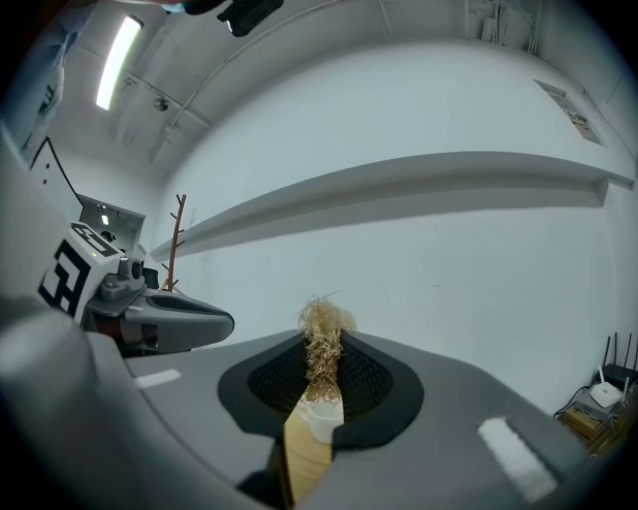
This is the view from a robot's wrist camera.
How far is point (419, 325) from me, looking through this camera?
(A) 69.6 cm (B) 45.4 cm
(B)
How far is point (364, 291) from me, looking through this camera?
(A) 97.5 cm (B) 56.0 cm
(B)
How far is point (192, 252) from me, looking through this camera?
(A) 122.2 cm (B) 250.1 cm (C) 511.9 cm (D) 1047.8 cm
(A)
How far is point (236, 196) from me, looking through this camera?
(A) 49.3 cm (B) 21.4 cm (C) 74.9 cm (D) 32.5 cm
(C)
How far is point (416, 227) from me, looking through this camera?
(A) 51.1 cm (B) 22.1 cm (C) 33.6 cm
(A)
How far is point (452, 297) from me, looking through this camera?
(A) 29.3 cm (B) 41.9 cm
(B)
